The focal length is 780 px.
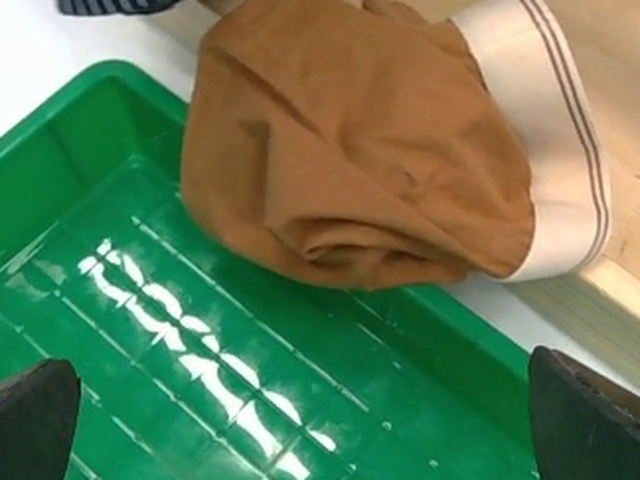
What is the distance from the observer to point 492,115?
318mm

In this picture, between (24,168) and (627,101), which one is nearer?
(24,168)

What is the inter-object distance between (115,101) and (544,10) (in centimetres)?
20.8

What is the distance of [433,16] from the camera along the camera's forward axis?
1.540 feet

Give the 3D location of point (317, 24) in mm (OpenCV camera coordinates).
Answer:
(-1, -92, 340)

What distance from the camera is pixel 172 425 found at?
355 millimetres

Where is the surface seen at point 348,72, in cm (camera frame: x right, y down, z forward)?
(1.2, -7.0, 32.8)

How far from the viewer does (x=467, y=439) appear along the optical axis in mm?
349

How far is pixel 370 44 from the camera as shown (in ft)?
1.079

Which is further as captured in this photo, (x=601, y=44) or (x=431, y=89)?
(x=601, y=44)

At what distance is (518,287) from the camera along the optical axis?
1.236ft

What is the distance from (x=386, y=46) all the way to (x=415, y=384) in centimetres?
15.2

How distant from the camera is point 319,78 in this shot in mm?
330

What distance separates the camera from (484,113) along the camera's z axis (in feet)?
1.039

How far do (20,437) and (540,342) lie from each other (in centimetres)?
29.8

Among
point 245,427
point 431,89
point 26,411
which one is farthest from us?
point 245,427

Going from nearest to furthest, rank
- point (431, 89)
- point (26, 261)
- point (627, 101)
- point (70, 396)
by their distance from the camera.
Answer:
point (70, 396) → point (431, 89) → point (26, 261) → point (627, 101)

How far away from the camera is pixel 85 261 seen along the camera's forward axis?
0.396m

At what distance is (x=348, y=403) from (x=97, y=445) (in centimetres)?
11.6

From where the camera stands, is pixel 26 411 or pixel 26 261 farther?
pixel 26 261

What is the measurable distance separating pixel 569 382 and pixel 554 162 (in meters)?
0.241

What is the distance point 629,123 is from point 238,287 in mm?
232

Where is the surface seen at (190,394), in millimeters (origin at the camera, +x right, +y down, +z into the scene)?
(-60, 72, 362)
